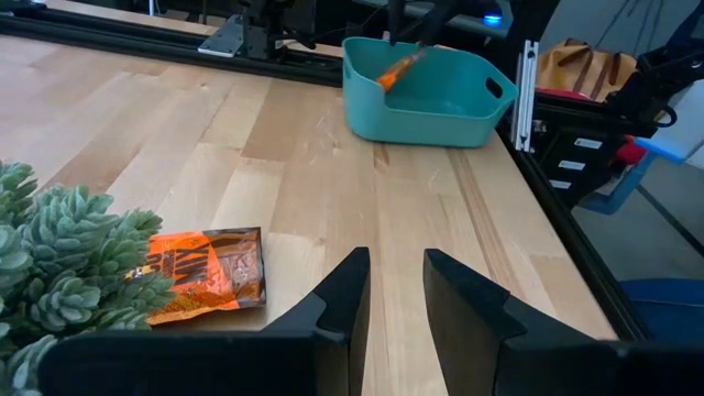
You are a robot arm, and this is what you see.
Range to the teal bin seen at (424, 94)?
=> 0.524 m.
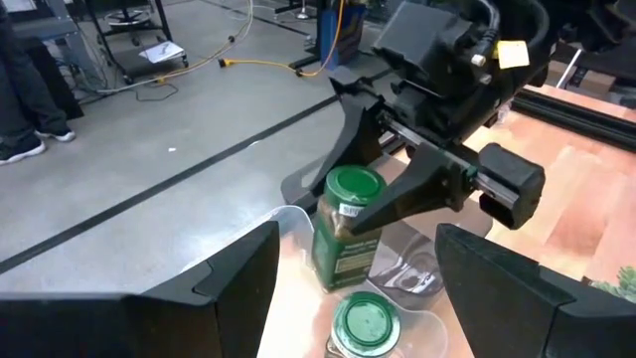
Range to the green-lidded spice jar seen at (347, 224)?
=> 0.230 m.
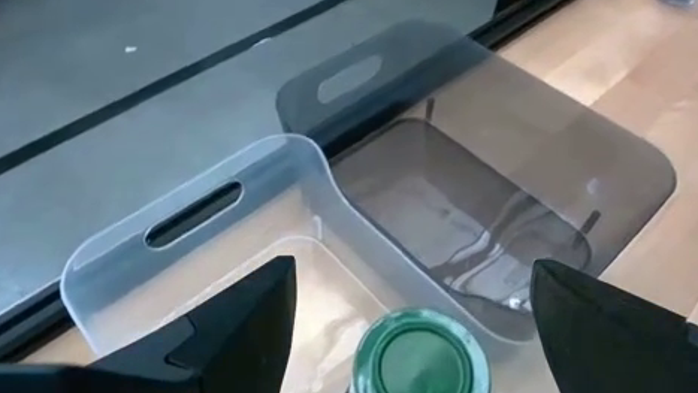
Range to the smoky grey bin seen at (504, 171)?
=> 0.353 m.
